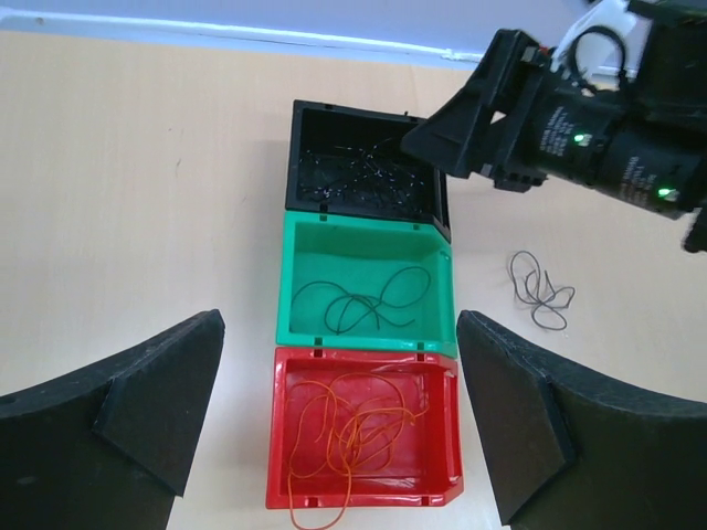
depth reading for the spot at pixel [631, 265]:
22 inches
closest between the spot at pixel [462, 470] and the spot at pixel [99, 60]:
the spot at pixel [462, 470]
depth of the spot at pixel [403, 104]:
22 inches
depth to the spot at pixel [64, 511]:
3 inches
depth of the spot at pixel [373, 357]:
14 inches
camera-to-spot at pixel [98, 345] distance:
15 inches
